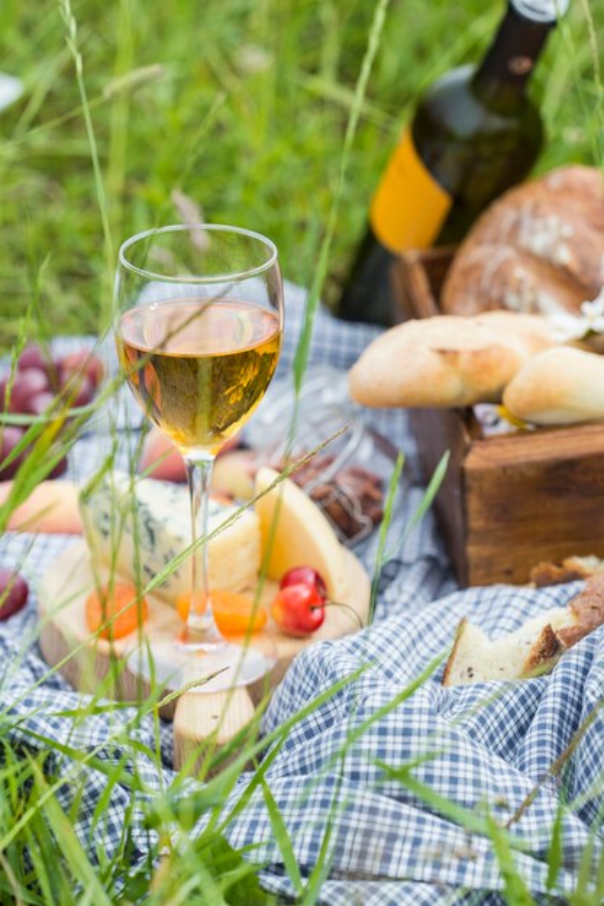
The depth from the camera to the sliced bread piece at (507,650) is 846 millimeters.
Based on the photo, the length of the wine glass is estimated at 196 millimeters.
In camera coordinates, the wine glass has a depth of 761 millimeters.
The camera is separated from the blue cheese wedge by 918 millimeters.
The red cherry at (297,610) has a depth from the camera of 896 millimeters.
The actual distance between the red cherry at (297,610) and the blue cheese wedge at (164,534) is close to 79 millimeters.
